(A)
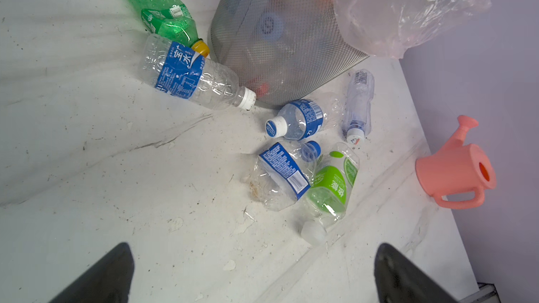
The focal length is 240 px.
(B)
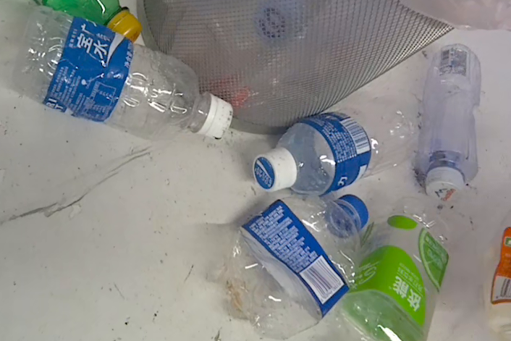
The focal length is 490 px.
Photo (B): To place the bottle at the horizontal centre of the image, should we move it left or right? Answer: right
